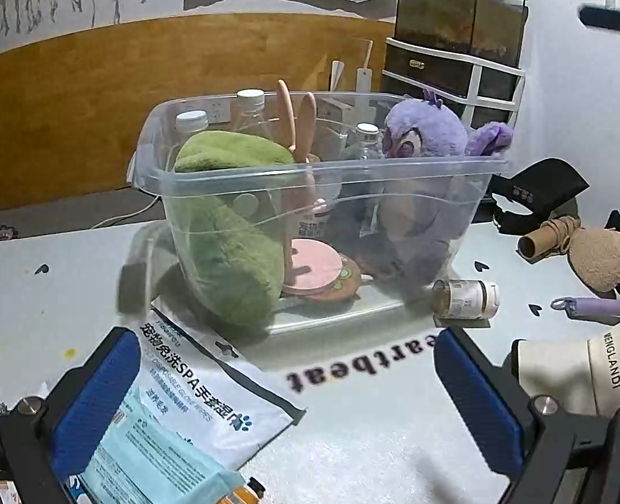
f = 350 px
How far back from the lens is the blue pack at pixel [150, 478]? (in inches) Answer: 8.0 inches
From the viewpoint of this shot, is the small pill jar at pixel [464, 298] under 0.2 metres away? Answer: no
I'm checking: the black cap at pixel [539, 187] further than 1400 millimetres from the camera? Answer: no
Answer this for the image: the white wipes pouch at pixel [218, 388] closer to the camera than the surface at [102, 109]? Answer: yes
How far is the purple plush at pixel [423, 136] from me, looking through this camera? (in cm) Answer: 34.5 centimetres
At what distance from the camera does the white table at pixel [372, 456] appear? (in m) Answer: 0.279 metres
